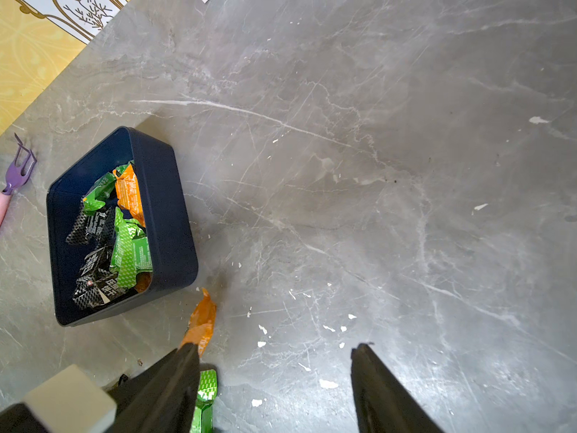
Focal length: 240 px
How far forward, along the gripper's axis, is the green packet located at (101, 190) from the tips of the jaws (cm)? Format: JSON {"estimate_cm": 25.5}
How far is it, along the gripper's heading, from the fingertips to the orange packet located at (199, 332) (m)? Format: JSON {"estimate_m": 0.113}
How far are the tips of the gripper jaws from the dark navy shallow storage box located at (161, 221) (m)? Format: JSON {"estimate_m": 0.210}
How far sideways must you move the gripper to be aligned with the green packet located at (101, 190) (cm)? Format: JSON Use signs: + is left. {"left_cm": 23.7}
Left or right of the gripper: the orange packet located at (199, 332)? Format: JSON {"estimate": "left"}
